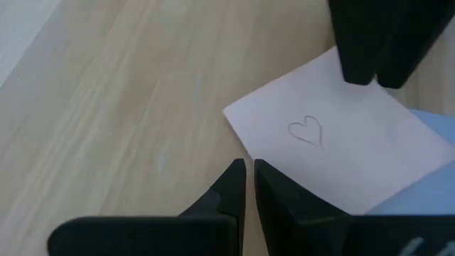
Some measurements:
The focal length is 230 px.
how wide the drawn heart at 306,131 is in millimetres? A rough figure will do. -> Roughly 15 mm.
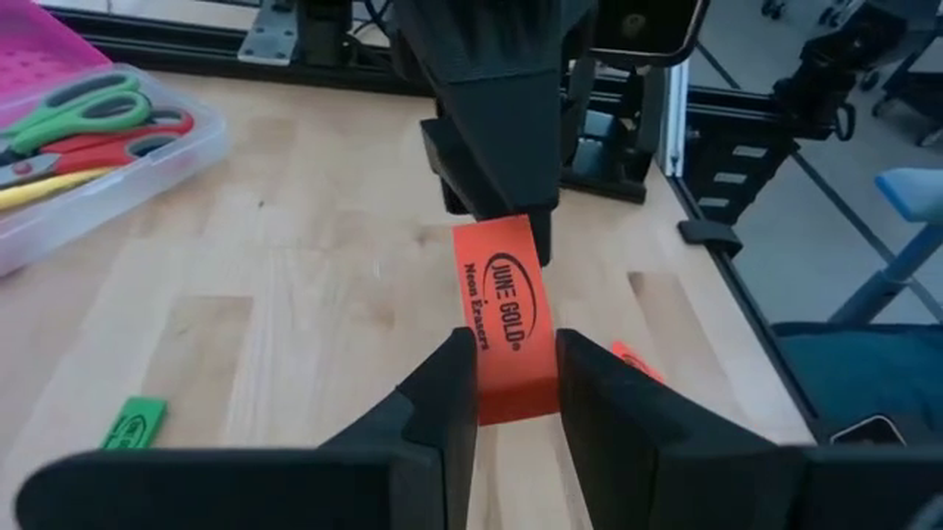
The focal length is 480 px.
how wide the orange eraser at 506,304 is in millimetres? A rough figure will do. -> Roughly 19 mm.
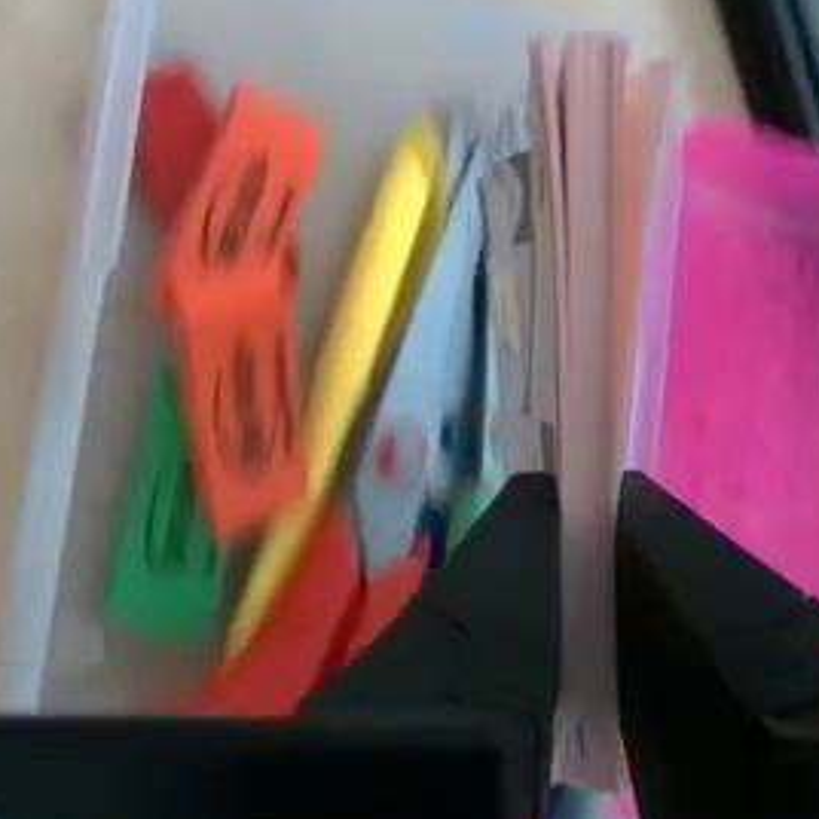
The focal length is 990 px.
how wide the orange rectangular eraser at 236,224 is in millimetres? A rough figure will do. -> Roughly 19 mm.
